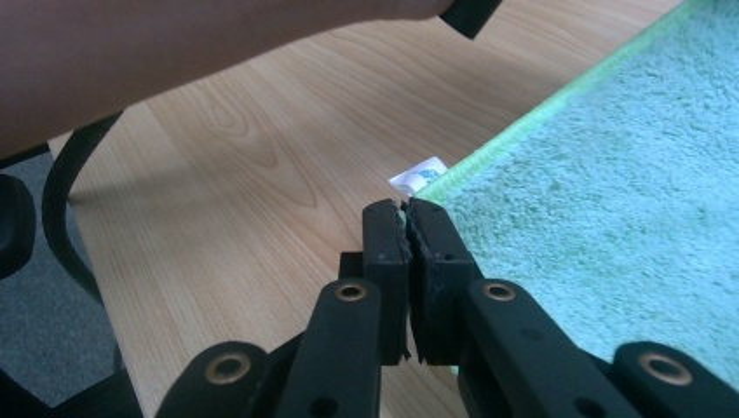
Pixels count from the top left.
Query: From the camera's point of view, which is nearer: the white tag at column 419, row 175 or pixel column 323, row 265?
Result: Pixel column 323, row 265 is closer.
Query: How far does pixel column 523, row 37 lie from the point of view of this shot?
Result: It's 27.6 centimetres away.
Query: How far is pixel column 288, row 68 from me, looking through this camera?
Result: It's about 27.5 centimetres away.
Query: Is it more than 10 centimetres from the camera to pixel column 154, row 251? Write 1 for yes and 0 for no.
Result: 1
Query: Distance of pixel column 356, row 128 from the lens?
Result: I'd say 22.6 centimetres.
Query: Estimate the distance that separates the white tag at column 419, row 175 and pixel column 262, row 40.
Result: About 9.6 centimetres apart.
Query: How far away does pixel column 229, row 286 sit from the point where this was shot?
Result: About 16.5 centimetres from the camera.
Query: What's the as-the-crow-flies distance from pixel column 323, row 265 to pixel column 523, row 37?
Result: I'd say 22.8 centimetres.
